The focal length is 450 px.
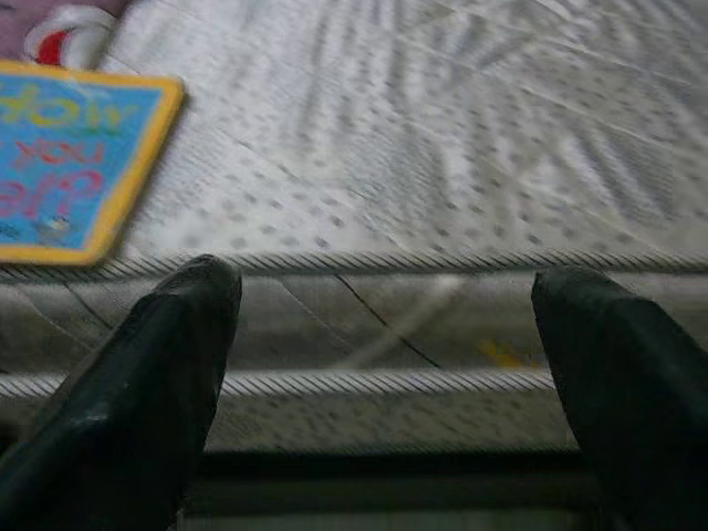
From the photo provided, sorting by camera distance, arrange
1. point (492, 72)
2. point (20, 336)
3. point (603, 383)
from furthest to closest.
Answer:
point (492, 72), point (20, 336), point (603, 383)

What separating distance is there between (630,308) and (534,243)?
190 mm

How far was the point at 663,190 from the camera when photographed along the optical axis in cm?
27.9

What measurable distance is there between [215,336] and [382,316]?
0.165m

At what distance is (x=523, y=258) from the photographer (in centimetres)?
24.1

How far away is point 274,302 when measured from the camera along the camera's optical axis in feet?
0.787

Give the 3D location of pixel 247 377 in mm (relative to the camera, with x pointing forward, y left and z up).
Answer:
(262, 62, -68)

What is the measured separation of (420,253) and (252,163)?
0.130 meters

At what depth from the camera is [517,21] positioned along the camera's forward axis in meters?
0.441

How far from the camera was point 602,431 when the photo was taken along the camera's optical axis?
74 millimetres

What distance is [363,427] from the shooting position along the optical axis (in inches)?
12.25

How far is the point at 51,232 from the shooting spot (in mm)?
240

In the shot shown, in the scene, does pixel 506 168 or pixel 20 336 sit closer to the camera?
pixel 20 336

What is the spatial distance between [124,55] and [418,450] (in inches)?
16.23

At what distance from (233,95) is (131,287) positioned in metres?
0.183

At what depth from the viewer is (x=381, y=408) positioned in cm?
28.7

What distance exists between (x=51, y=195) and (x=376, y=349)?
0.205 metres

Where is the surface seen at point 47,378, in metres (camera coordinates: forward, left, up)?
(0.261, 0.177, -0.068)

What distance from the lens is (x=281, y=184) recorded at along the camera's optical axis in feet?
0.925

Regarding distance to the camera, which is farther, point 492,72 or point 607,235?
point 492,72

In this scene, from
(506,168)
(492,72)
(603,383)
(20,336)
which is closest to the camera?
(603,383)

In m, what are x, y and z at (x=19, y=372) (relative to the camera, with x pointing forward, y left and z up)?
(0.256, 0.190, -0.063)

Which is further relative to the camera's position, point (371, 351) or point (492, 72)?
point (492, 72)
